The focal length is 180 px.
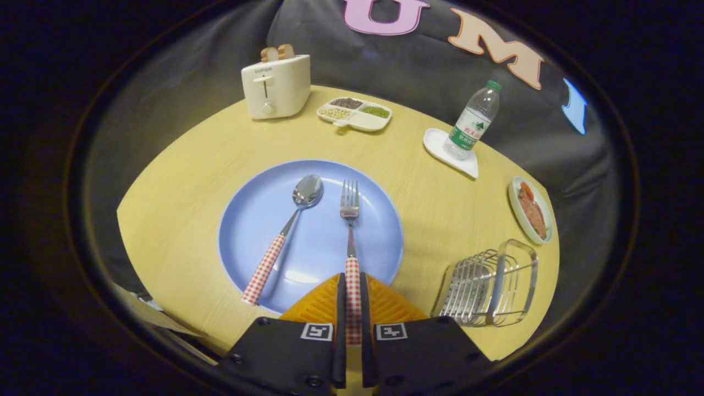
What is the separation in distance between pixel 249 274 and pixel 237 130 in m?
0.36

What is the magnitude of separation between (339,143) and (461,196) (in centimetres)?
25.0

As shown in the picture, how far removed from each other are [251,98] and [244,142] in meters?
0.12

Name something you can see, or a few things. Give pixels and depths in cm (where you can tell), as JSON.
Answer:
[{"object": "table", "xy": [181, 181]}, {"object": "fork", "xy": [350, 230], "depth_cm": 19.9}, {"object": "blue plate", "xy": [258, 220], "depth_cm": 20.1}]

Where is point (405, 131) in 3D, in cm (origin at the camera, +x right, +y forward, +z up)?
(11.3, 37.2, 19.4)

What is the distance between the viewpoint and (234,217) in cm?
18.2

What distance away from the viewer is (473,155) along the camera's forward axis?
1.179 ft

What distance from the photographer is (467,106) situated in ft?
0.84

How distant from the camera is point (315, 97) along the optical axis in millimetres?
430

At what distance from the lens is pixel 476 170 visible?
32.5 cm

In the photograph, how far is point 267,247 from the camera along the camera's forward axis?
0.19 metres

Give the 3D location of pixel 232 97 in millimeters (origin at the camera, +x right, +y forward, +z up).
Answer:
(-553, 510, 552)

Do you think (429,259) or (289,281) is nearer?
(289,281)

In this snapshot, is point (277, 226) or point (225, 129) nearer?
point (277, 226)

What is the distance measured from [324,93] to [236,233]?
51.5cm

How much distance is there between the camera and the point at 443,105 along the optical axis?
46.2 centimetres

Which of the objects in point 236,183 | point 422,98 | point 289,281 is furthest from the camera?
point 422,98

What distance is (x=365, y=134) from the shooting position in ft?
1.12
